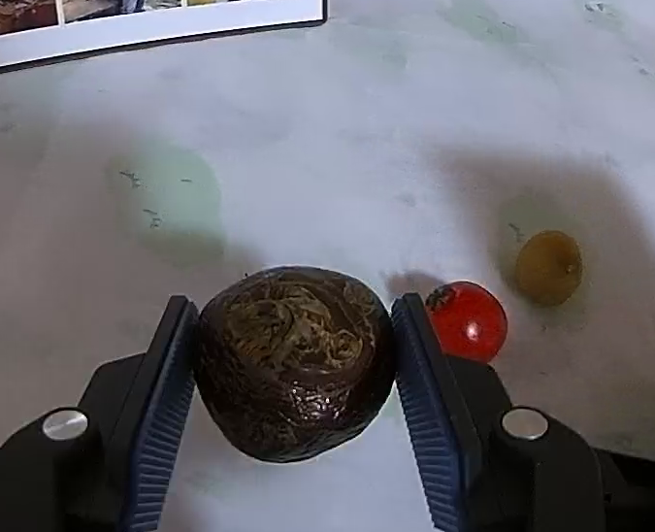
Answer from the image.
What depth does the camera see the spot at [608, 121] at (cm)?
Somewhere near 30.2 centimeters.

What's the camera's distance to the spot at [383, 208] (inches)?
Looks like 9.5 inches.

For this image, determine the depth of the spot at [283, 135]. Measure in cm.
25.9 centimeters from the camera.

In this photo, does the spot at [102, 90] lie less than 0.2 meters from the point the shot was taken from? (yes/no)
No.

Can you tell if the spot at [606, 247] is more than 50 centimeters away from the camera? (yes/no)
No.

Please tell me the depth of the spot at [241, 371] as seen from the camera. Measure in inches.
Looks like 4.2 inches.

